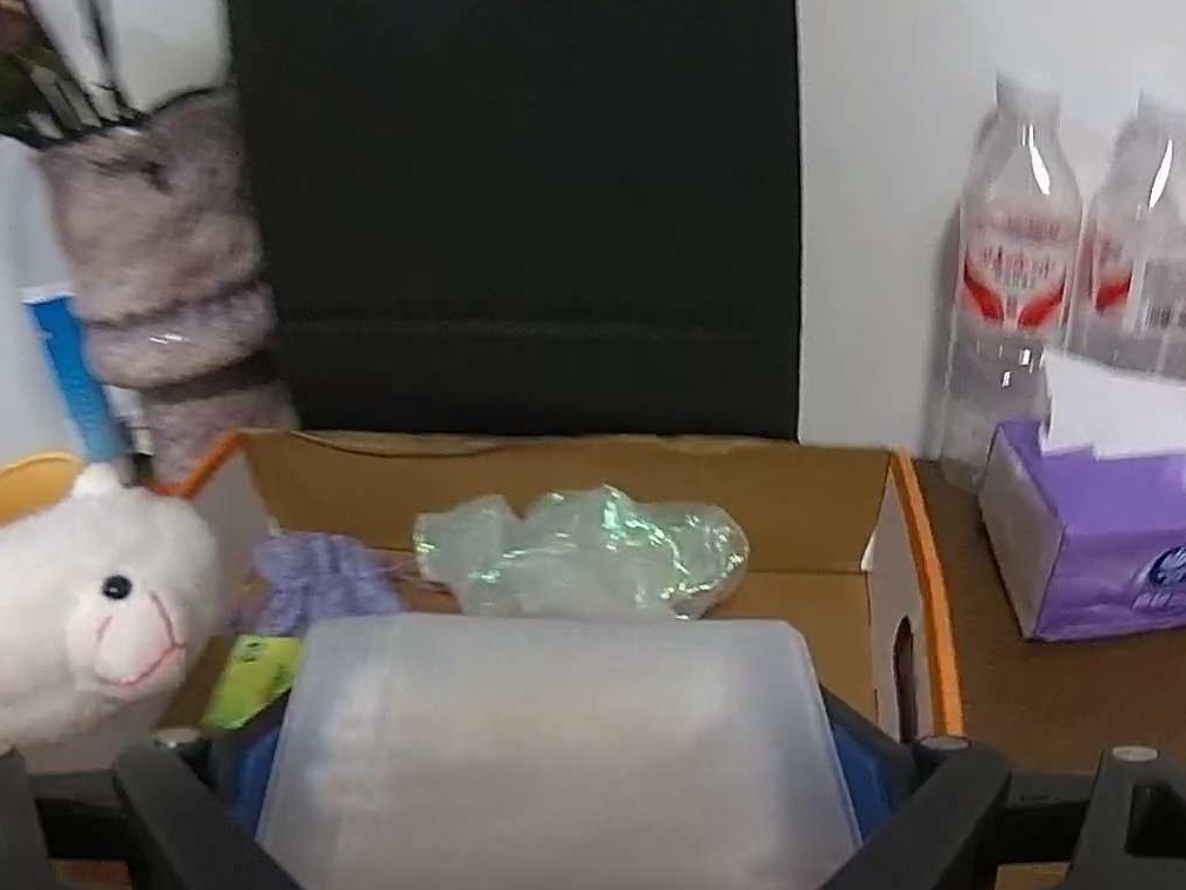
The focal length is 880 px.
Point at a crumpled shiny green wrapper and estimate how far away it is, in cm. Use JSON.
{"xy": [585, 538], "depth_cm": 30.6}
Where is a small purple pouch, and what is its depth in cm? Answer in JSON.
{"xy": [320, 569], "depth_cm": 39.5}
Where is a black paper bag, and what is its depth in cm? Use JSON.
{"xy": [514, 134], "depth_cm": 33.5}
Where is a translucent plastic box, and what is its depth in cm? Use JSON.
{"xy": [558, 769], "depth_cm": 10.8}
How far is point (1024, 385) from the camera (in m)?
0.392
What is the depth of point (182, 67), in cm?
46.9
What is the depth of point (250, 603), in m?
0.417
